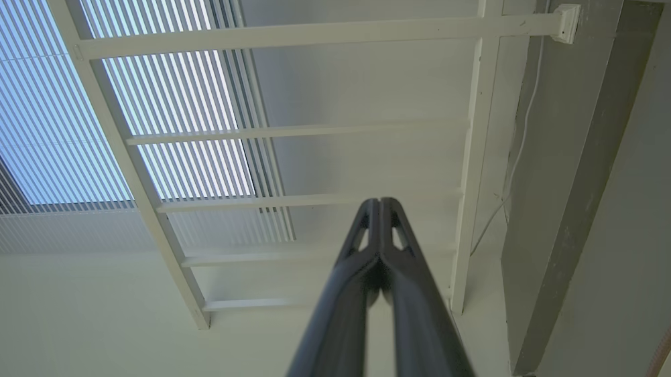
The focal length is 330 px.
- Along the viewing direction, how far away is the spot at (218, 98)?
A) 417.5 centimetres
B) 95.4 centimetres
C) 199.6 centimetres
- B
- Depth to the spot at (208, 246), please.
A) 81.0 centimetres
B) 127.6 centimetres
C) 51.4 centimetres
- B
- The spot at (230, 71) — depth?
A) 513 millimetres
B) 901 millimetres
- B
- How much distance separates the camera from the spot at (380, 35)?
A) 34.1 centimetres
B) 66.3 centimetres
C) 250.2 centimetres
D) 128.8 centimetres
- B
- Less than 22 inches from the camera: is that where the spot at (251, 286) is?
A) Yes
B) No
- B
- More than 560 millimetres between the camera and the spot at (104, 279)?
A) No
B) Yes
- B
